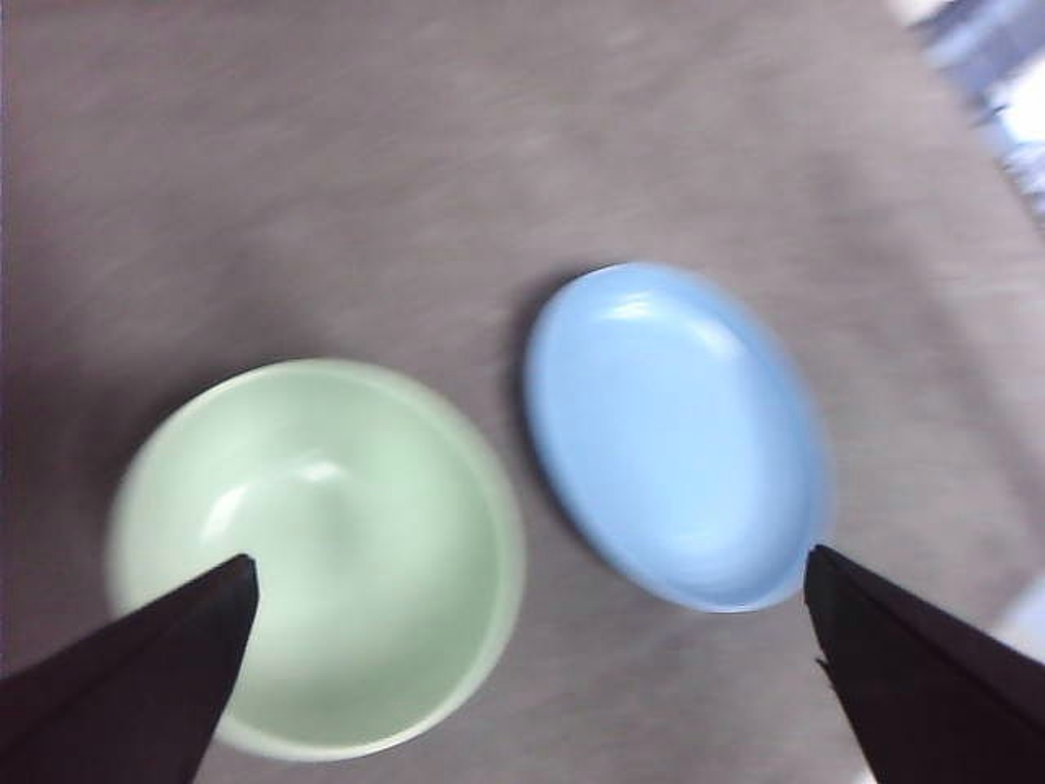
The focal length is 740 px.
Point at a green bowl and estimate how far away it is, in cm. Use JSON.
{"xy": [319, 557], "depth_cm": 30.9}
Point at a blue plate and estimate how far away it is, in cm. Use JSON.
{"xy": [673, 432], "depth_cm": 42.8}
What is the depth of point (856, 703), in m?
0.105
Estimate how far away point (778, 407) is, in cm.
46.4
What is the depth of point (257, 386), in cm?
27.3
